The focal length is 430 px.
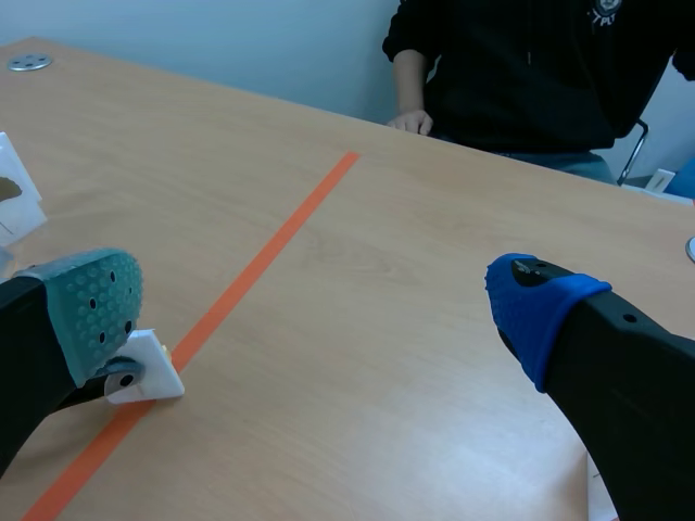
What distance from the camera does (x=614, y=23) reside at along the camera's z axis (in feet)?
2.18

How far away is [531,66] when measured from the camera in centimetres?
72.5

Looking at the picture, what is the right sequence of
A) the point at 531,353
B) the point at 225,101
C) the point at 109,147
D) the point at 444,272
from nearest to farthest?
the point at 531,353
the point at 444,272
the point at 109,147
the point at 225,101

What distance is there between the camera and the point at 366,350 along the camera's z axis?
0.39m

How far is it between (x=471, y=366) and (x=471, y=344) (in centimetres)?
2.3

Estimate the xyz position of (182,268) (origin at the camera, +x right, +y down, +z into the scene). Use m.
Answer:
(-0.182, 0.011, 0.452)

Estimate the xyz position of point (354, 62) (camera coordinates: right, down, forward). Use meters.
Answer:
(0.001, -0.491, 1.058)

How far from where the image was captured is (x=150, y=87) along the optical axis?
2.428 ft

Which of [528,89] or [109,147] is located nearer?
[109,147]

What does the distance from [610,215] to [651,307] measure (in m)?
0.15

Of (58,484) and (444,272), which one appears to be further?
(444,272)

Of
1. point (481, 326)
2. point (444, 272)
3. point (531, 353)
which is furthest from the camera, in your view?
point (444, 272)

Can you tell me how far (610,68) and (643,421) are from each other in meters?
0.81

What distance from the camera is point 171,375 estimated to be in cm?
32.4

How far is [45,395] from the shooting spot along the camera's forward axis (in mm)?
85

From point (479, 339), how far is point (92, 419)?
0.34m

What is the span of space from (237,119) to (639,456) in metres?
0.69

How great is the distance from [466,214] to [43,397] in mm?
494

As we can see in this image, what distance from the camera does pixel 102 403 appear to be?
0.35 m

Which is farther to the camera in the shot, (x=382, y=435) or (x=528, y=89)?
(x=528, y=89)

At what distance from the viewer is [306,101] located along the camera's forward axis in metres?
1.12

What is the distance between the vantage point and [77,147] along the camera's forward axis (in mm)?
609

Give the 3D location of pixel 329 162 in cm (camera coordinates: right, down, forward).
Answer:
(-3.4, -13.5, 59.5)
